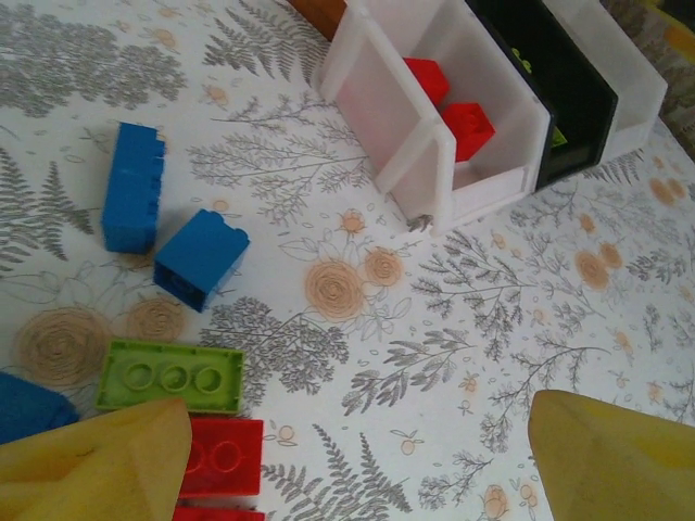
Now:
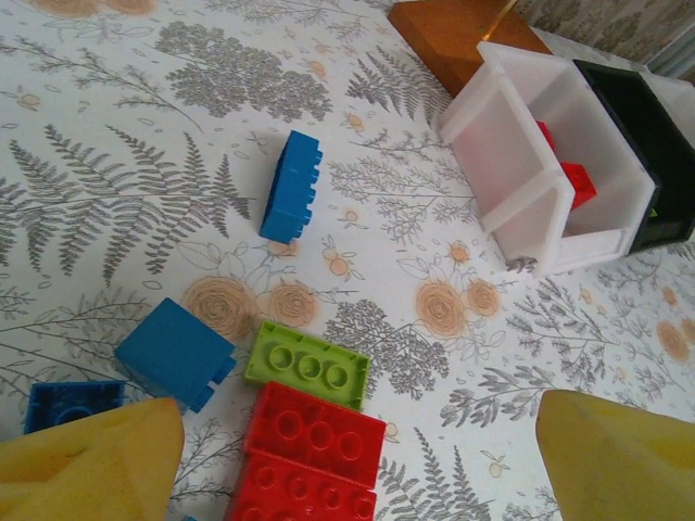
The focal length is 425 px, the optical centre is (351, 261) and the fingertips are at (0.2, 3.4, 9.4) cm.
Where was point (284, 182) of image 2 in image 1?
[115, 186]
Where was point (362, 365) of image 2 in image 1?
[237, 361]
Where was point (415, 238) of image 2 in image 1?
[299, 216]
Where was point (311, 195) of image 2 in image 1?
[154, 195]
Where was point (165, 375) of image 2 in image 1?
out of view
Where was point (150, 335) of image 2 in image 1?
out of view
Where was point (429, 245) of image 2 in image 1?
[316, 221]
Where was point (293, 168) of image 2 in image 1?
[125, 168]
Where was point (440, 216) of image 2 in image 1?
[327, 185]
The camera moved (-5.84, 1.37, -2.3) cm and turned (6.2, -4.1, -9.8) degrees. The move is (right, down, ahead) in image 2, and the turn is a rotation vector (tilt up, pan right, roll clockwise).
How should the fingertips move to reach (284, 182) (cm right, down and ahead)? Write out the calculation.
Match in image 1: (115, 186)
Lens distortion: small
Corrected for the turn = (115, 186) rotated by (-6.2, 4.1, 9.8) degrees = (168, 200)
Parallax in x = 168 - 284 = -116 px
Pixels from centre = 168 - 351 = -183 px
Depth = (focal length · move right - pixels from centre · move ahead) / parallax = (425 · (-5.84) - (-183) · (-2.3)) / (-116) = (-2482 - 420.9) / (-116) = -2902.9 / (-116) = 25.0 cm
Right of the camera = (x - centre x) · depth / focal length = (284 - 351) · 25.0 / 425 = -3.9 cm
Down from the camera = (y - centre y) · depth / focal length = (182 - 261) · 25.0 / 425 = -4.6 cm
Offset = (right, down, depth) - fingertips = (-3.9, -4.6, 25.0) - (0.2, 3.4, 9.4) = (-4.1, -8.0, 15.6) cm
If I closed now, would that point be between the fingertips? no
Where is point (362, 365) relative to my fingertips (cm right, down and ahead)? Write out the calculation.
Match in image 1: (237, 361)
Lens distortion: small
Corrected for the turn = (237, 361) rotated by (-6.2, 4.1, 9.8) degrees = (247, 390)
Parallax in x = 247 - 362 = -115 px
Pixels from centre = 247 - 351 = -104 px
Depth = (focal length · move right - pixels from centre · move ahead) / parallax = (425 · (-5.84) - (-104) · (-2.3)) / (-115) = (-2482 - 239.2) / (-115) = -2721.2 / (-115) = 23.7 cm
Right of the camera = (x - centre x) · depth / focal length = (362 - 351) · 23.7 / 425 = 0.6 cm
Down from the camera = (y - centre y) · depth / focal length = (365 - 261) · 23.7 / 425 = 5.8 cm
Offset = (right, down, depth) - fingertips = (0.6, 5.8, 23.7) - (0.2, 3.4, 9.4) = (0.4, 2.4, 14.3) cm
If I closed now, would that point be between the fingertips? no
